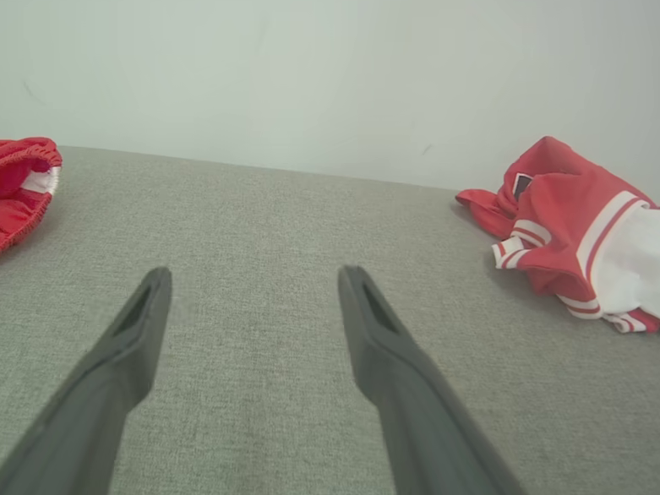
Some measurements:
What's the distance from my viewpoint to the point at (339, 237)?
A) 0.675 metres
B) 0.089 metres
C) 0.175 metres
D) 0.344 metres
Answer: D
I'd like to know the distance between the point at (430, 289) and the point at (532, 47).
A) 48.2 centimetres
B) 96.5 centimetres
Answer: A
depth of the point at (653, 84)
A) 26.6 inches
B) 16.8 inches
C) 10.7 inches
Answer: A
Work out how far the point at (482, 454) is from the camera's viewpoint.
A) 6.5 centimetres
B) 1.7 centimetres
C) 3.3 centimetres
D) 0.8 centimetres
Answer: A
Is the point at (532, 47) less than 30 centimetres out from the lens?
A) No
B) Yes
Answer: A
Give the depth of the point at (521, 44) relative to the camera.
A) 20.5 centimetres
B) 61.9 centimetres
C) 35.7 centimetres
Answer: B
